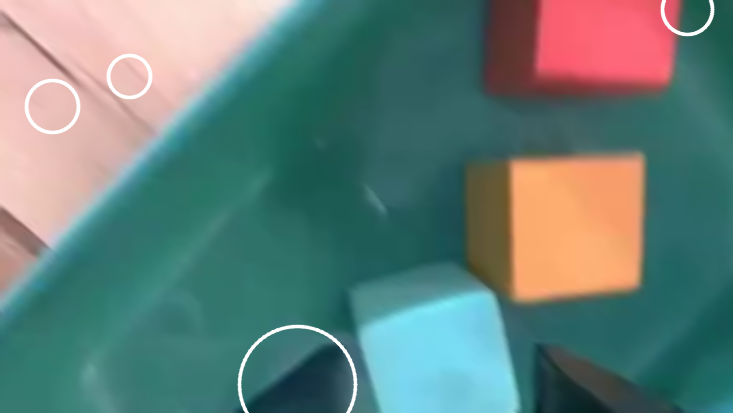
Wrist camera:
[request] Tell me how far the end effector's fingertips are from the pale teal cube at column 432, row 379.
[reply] 1.2cm
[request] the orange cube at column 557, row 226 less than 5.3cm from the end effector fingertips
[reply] yes
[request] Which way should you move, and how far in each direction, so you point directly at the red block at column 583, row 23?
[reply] 2.6cm to the right, then 6.2cm up
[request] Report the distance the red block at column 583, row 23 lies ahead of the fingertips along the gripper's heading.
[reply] 2.4cm
